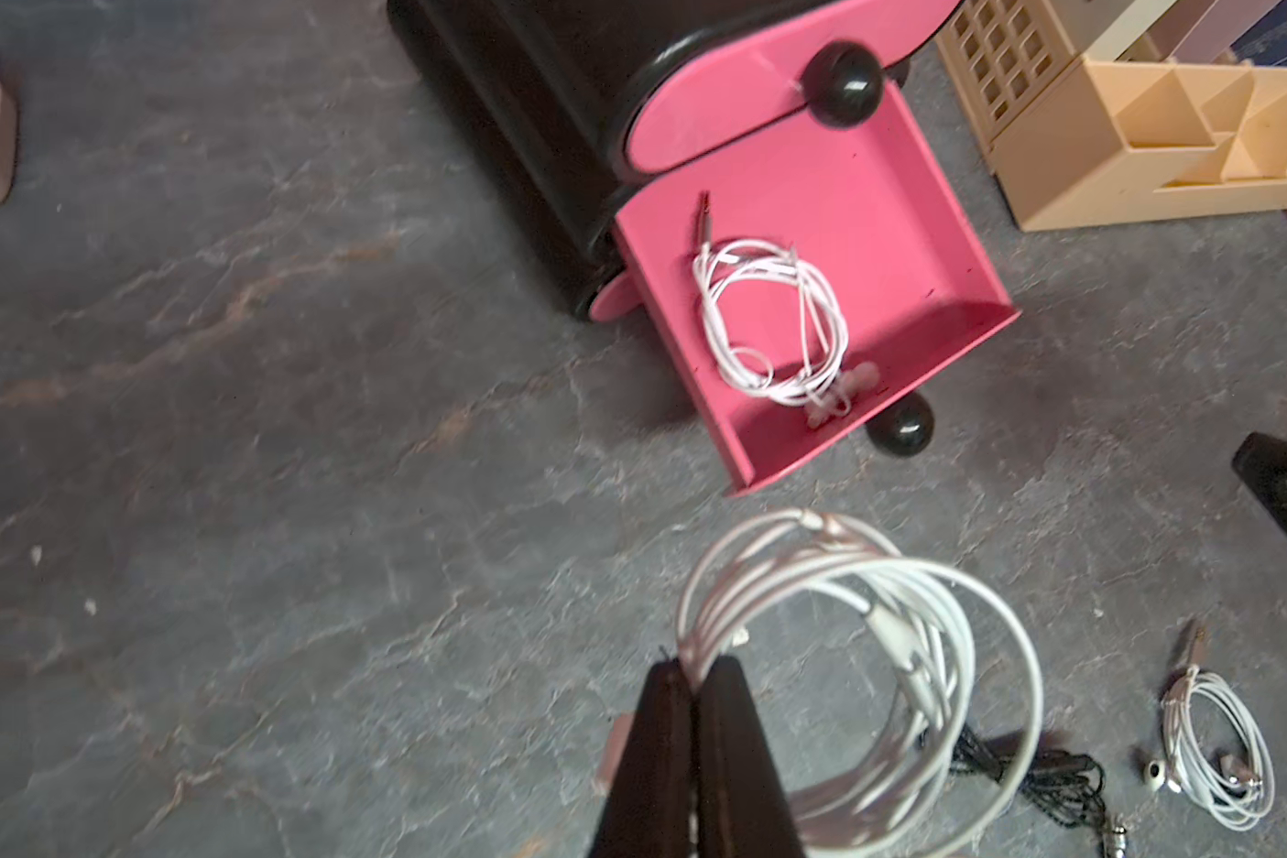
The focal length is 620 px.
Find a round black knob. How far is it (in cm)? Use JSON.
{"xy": [845, 74], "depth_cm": 22.6}
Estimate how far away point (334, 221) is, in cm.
32.3
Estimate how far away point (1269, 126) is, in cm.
48.7
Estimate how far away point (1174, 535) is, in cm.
39.1
